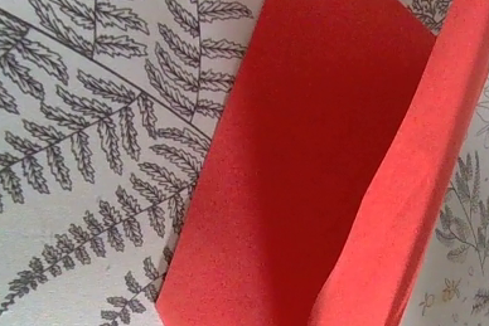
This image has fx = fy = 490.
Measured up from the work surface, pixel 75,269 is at 0.0cm.
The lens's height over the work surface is 9.9cm.
